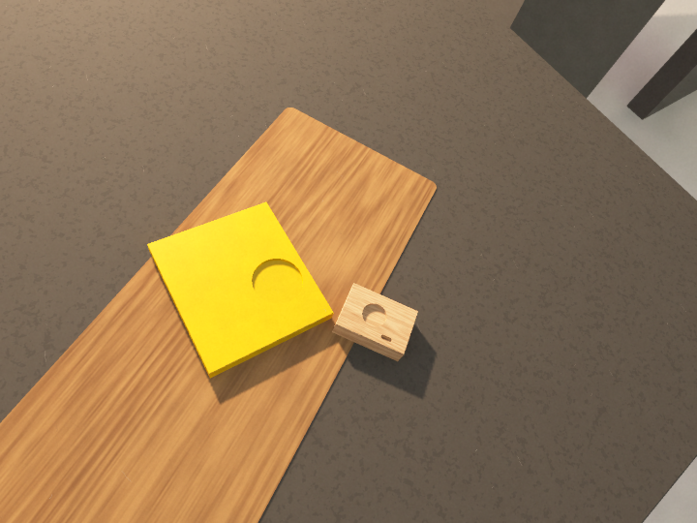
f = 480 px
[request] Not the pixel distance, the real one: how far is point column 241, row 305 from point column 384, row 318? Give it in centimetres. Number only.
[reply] 14
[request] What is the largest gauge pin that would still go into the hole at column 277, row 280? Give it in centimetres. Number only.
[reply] 5
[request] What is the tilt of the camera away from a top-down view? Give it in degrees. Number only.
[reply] 32
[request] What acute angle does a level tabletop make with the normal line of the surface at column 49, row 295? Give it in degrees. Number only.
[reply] 90
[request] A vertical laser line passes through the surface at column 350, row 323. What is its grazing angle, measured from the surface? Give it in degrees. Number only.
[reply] 89
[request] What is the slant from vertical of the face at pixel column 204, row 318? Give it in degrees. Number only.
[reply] 90
